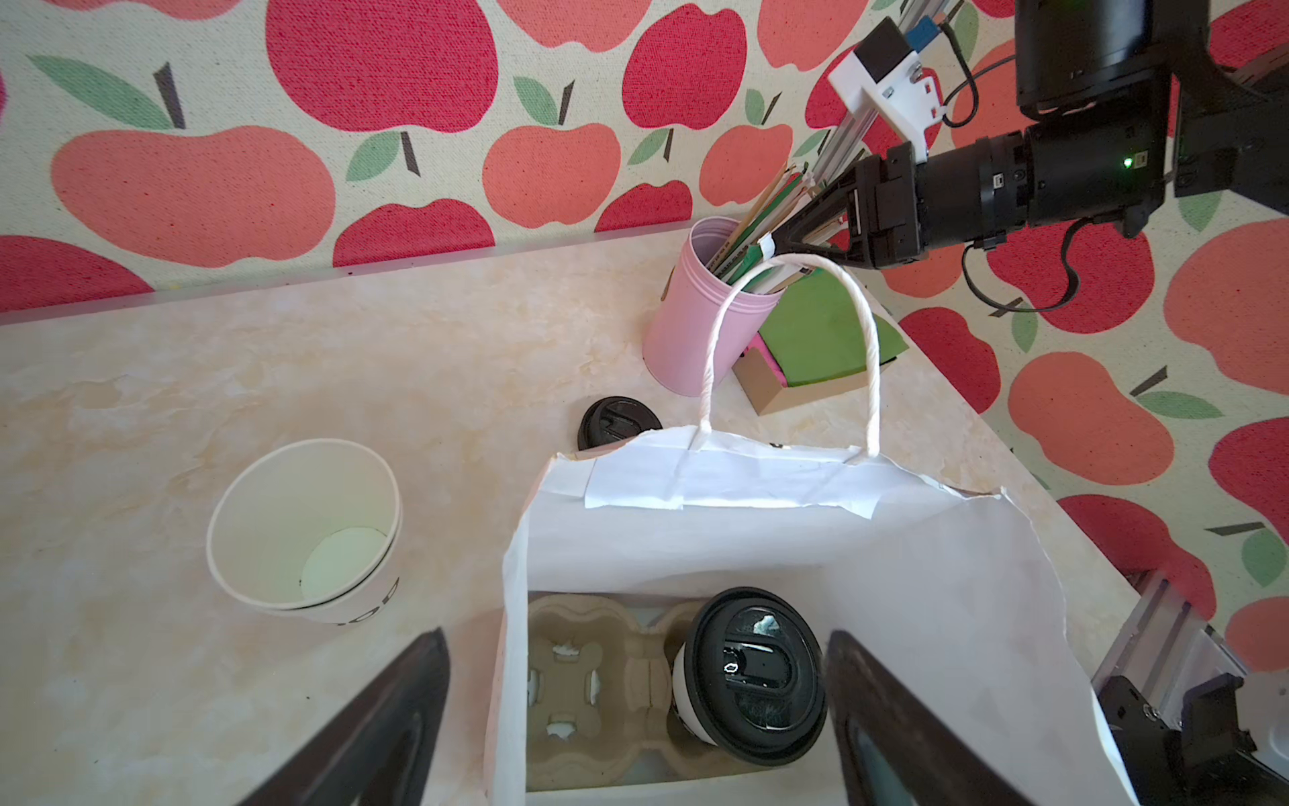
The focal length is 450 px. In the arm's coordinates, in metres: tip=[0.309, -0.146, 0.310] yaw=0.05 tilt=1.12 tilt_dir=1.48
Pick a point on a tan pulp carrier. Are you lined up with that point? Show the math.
Tan pulp carrier: pixel (586, 678)
Where the gripper would land if it went straight down: (521, 721)
Offset right in the image ≈ 0.040 m
Offset up in the image ≈ 0.023 m
Image right, in the arm's axes = (cos(yaw), sin(yaw)) = (cos(0.05), sin(0.05)) = (0.999, 0.050)
Image up, in the arm's axes = (-sin(yaw), cos(yaw)) = (-0.050, 0.999)
Move = offset right × image right + offset up × image up = 0.040 × (0.999, 0.050) + 0.023 × (-0.050, 0.999) = (0.039, 0.025) m
Target = tip + move = (0.309, -0.146) + (0.039, 0.025) = (0.348, -0.121) m
Length of the move = √(0.039² + 0.025²) = 0.046 m
Lined up (within 0.02 m)? 0.046 ≥ 0.02, so no
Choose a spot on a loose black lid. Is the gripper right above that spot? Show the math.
Loose black lid: pixel (616, 421)
Where the gripper would land if it went straight down: (521, 721)
Offset right in the image ≈ 0.058 m
Offset up in the image ≈ 0.234 m
Image right, in the arm's axes = (cos(yaw), sin(yaw)) = (cos(0.05), sin(0.05)) = (0.999, 0.050)
Image up, in the arm's axes = (-sin(yaw), cos(yaw)) = (-0.050, 0.999)
Move = offset right × image right + offset up × image up = 0.058 × (0.999, 0.050) + 0.234 × (-0.050, 0.999) = (0.046, 0.237) m
Target = tip + move = (0.309, -0.146) + (0.046, 0.237) = (0.355, 0.091) m
Length of the move = √(0.046² + 0.237²) = 0.241 m
Lined up (within 0.02 m)? 0.241 ≥ 0.02, so no
